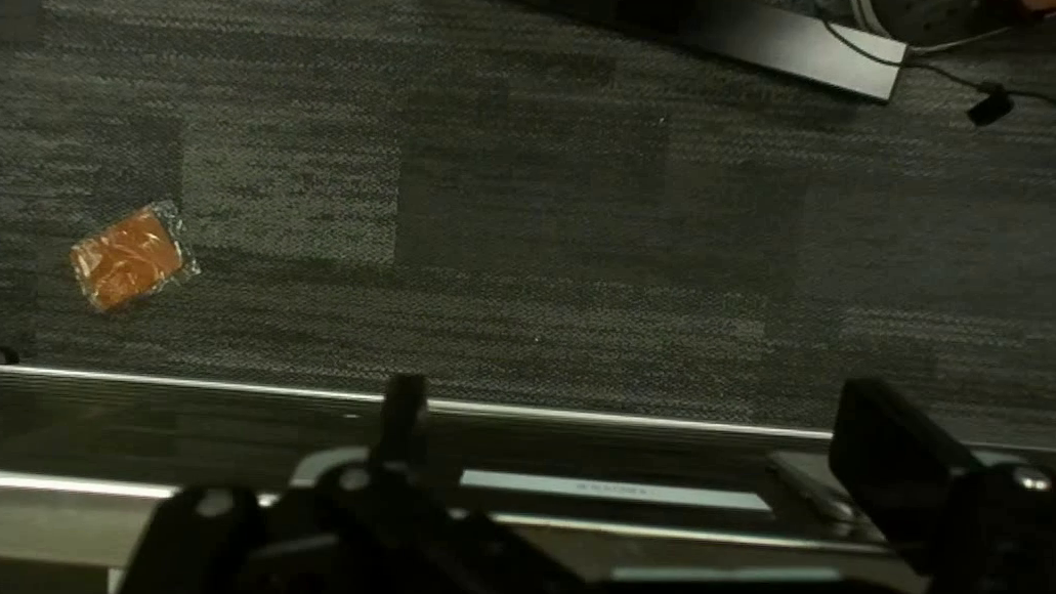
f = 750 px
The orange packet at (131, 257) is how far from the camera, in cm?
102.7 cm
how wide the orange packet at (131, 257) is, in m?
0.110 m
